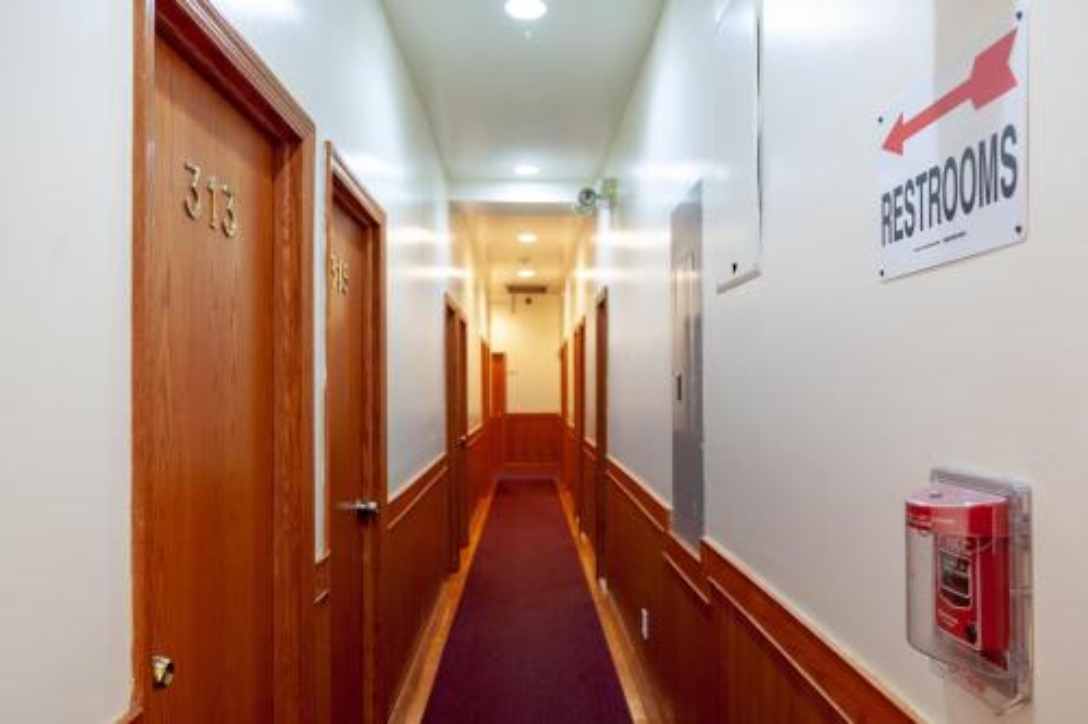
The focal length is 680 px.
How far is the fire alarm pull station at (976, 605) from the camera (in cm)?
81.0
